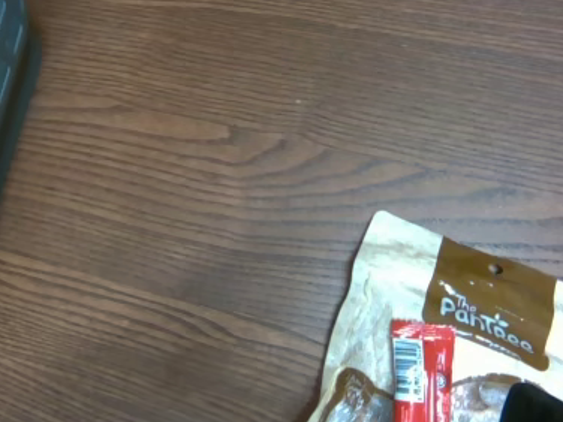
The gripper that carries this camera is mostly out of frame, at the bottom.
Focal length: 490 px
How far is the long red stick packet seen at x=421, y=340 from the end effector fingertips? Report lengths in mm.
roughly 198 millimeters
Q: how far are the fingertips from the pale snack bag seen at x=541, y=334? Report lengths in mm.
roughly 244 millimeters
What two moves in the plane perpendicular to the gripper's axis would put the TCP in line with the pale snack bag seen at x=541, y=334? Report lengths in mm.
right 171 millimeters, down 93 millimeters
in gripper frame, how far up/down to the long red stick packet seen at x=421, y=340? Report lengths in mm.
down 93 millimeters
